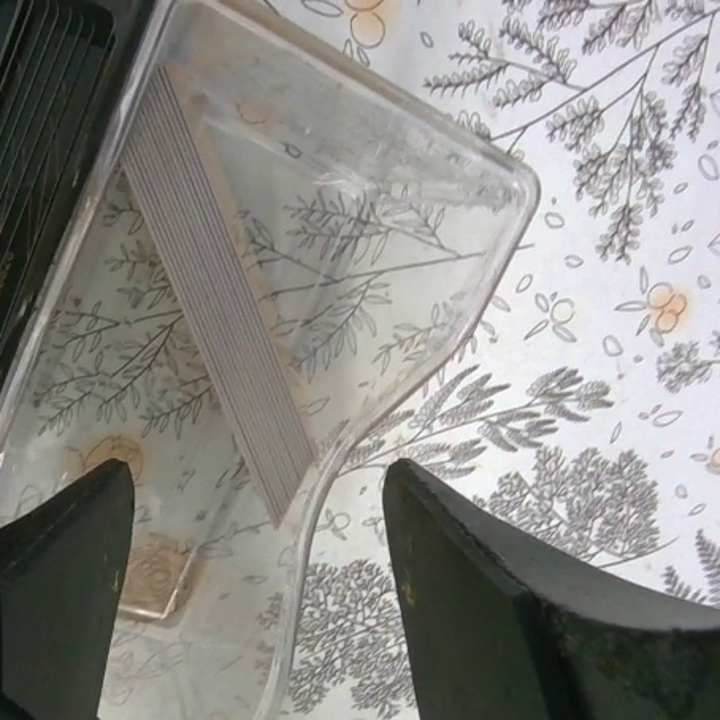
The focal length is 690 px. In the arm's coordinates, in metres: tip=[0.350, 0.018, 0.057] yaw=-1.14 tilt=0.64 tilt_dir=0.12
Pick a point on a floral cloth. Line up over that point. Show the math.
Floral cloth: pixel (690, 365)
Where the gripper would land: (222, 412)
Gap right in the picture ≈ 0.166 m
Gap up in the picture ≈ 0.002 m
Picture right, in the arm's axes = (cos(yaw), sin(yaw)) = (cos(-1.14), sin(-1.14)) = (0.418, -0.909)
Picture up, in the arm's axes = (-sin(yaw), cos(yaw)) = (0.909, 0.418)
Move = gap right × picture right + gap up × picture up = 0.166 × (0.418, -0.909) + 0.002 × (0.909, 0.418) = (0.071, -0.150) m
Target = tip + move = (0.350, 0.018) + (0.071, -0.150) = (0.421, -0.132) m
Distance to move = √(0.071² + (-0.150)²) = 0.166 m
Already lined up (within 0.02 m)? 0.166 ≥ 0.02, so no
